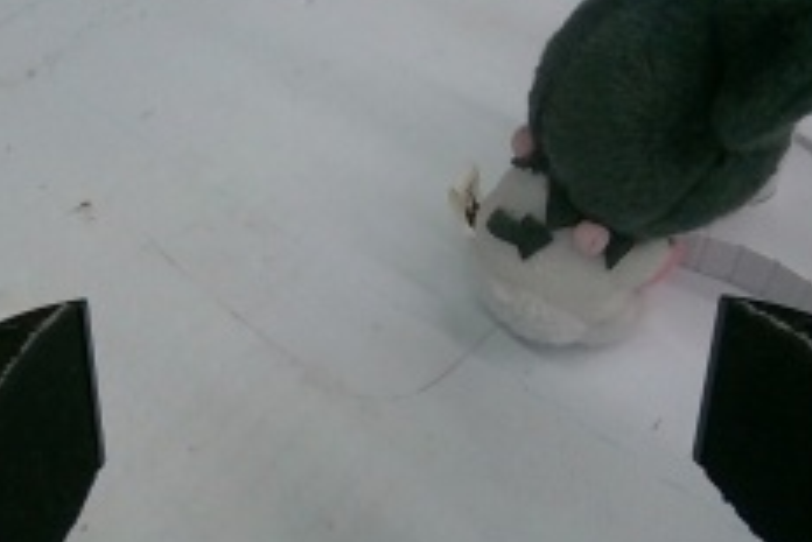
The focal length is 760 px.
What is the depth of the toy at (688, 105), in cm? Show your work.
True size: about 5.6 cm
Edge pixels: (579, 12), (770, 176)
Size in the image = sqrt((770 - 579)^2 + (176 - 12)^2) = 252 px
Distance = focal length * true size / size in the image = 760 * 5.6 / 252 = 16.9 cm
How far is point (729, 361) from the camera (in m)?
0.094
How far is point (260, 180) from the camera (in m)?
0.299
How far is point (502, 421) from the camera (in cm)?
21.8
